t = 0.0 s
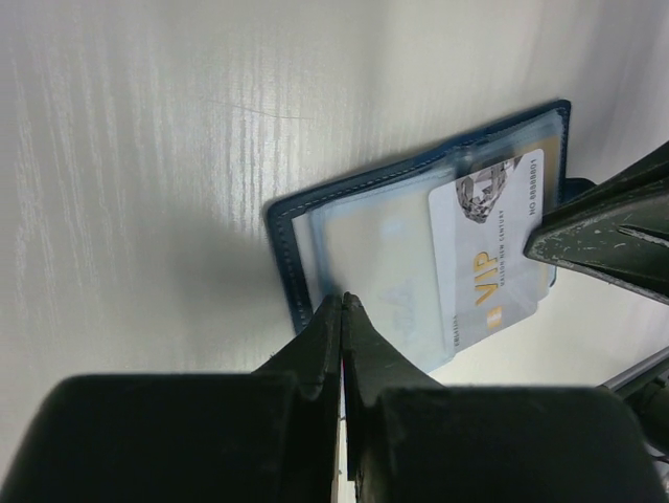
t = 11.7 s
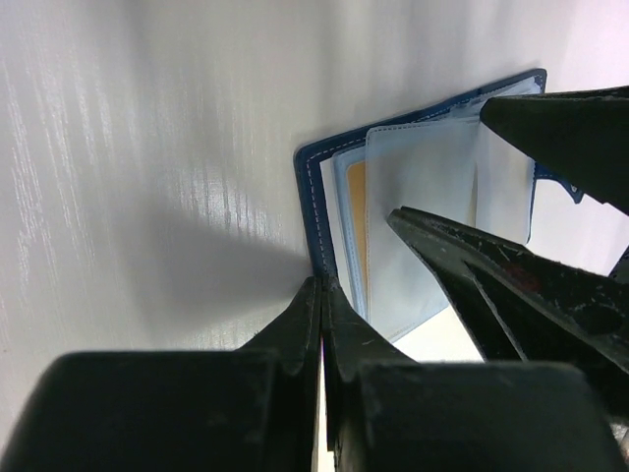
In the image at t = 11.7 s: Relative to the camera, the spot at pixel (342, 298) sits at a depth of 11.7cm.
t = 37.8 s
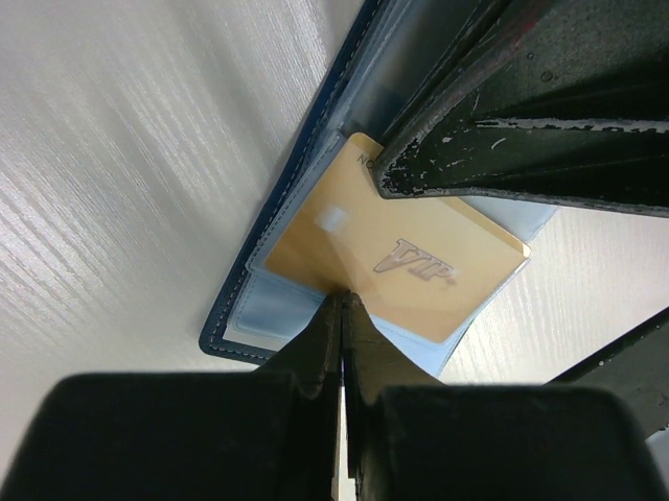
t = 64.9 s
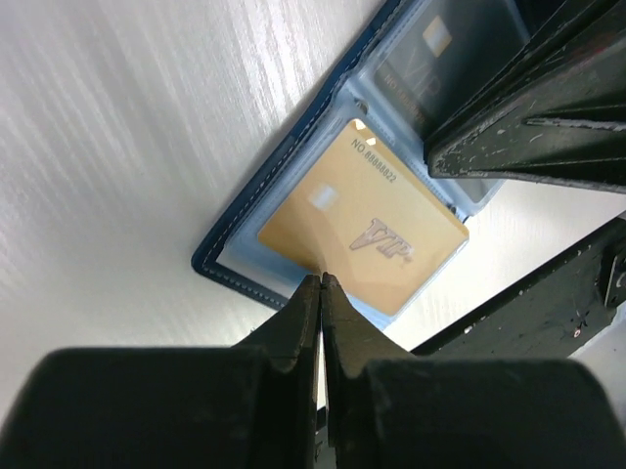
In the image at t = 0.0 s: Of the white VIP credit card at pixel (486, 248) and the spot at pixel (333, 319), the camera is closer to the spot at pixel (333, 319).
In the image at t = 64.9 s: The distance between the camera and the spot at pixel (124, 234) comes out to 11.9cm.
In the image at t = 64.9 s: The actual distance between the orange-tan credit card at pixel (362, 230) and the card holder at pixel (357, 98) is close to 4.6cm.
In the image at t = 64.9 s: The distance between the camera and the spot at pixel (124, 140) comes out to 10.8cm.
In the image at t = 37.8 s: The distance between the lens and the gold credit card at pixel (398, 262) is 14.4cm.
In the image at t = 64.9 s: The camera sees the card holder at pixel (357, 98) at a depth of 13.0cm.
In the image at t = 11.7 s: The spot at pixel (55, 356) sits 10.3cm from the camera.
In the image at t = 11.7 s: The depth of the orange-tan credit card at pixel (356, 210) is 14.7cm.
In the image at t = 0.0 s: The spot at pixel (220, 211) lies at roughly 12.3cm from the camera.
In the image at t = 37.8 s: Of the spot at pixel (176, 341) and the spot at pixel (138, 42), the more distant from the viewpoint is the spot at pixel (176, 341).
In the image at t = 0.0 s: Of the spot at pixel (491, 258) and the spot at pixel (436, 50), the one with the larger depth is the spot at pixel (491, 258).
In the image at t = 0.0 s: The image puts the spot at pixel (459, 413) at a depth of 3.2cm.
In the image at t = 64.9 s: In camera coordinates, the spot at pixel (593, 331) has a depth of 32.4cm.
